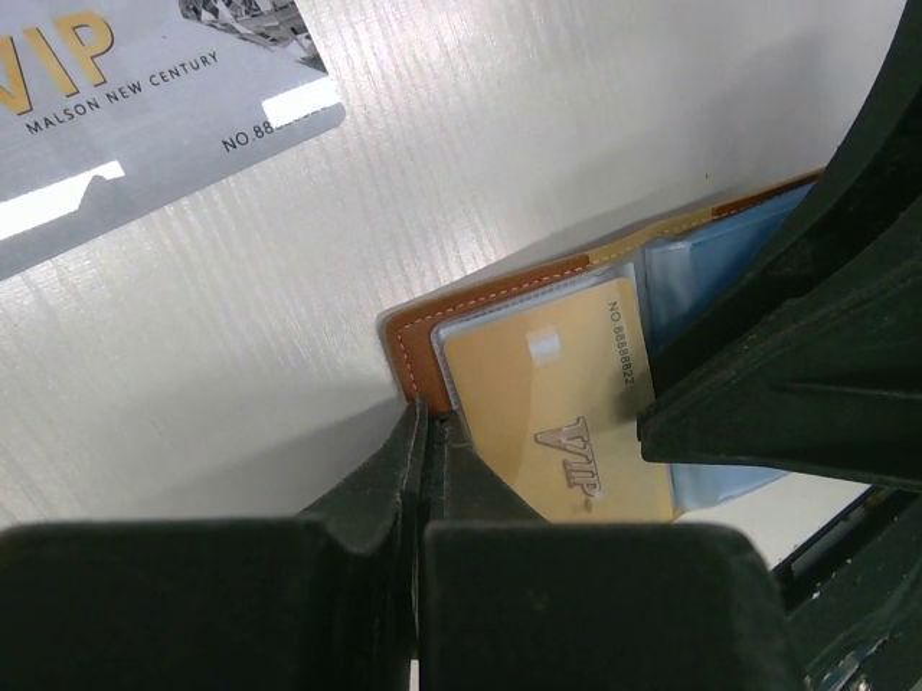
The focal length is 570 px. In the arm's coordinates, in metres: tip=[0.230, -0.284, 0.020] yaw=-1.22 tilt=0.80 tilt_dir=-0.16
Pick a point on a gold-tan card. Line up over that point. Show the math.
Gold-tan card: pixel (552, 377)
Spot straight below the gripper: (430, 416)
Gap right in the picture ≈ 0.031 m
Gap up in the picture ≈ 0.011 m
Picture right, in the arm's axes = (cos(yaw), sin(yaw)) = (cos(-1.22), sin(-1.22)) = (0.344, -0.939)
Picture up, in the arm's axes = (-sin(yaw), cos(yaw)) = (0.939, 0.344)
Move = gap right × picture right + gap up × picture up = 0.031 × (0.344, -0.939) + 0.011 × (0.939, 0.344) = (0.021, -0.025) m
Target = tip + move = (0.230, -0.284) + (0.021, -0.025) = (0.251, -0.309) m
Distance to move = √(0.021² + (-0.025)²) = 0.033 m
Lined up to begin with (within 0.02 m)? 0.033 ≥ 0.02, so no
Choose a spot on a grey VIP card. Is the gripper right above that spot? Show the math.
Grey VIP card: pixel (136, 104)
Spot straight below the gripper: (430, 416)
Gap right in the picture ≈ -0.064 m
Gap up in the picture ≈ 0.076 m
Picture right, in the arm's axes = (cos(yaw), sin(yaw)) = (cos(-1.22), sin(-1.22)) = (0.344, -0.939)
Picture up, in the arm's axes = (-sin(yaw), cos(yaw)) = (0.939, 0.344)
Move = gap right × picture right + gap up × picture up = -0.064 × (0.344, -0.939) + 0.076 × (0.939, 0.344) = (0.049, 0.086) m
Target = tip + move = (0.230, -0.284) + (0.049, 0.086) = (0.279, -0.198) m
Distance to move = √(0.049² + 0.086²) = 0.099 m
Lined up (within 0.02 m)? 0.099 ≥ 0.02, so no
